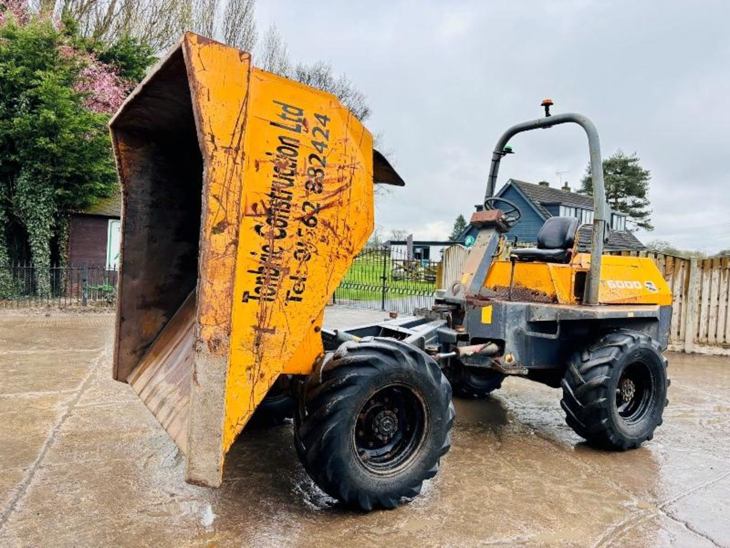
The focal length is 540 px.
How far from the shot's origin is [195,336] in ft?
8.42

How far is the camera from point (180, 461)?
4.06 m

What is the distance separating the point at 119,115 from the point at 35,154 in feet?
42.8

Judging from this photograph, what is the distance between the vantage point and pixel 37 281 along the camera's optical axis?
48.5ft

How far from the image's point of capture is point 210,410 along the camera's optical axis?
257cm

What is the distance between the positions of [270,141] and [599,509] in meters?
3.02

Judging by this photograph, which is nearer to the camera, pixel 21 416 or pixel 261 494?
pixel 261 494

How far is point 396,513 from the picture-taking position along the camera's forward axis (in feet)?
10.8

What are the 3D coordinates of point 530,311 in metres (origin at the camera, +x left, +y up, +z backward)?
(-1.39, -0.32, -4.57)

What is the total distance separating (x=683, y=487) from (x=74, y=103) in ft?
52.6

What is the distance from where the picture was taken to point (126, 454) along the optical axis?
416 cm

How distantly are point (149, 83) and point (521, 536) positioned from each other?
3328mm

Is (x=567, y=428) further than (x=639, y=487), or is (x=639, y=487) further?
(x=567, y=428)

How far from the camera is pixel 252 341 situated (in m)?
2.78

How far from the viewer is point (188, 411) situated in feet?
9.40

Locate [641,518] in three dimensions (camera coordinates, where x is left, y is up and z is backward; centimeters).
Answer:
(-170, -151, -336)

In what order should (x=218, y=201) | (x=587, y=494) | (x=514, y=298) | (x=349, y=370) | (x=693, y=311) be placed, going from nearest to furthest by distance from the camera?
(x=218, y=201) → (x=349, y=370) → (x=587, y=494) → (x=514, y=298) → (x=693, y=311)

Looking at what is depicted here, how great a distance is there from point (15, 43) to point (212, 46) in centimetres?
1491

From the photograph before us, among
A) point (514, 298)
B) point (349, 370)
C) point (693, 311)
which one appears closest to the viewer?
point (349, 370)

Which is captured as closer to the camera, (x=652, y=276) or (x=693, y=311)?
(x=652, y=276)

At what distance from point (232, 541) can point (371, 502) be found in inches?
31.6

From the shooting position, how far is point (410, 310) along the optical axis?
15836mm

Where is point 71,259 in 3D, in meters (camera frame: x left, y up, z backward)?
(8.82, 0.44, -16.38)
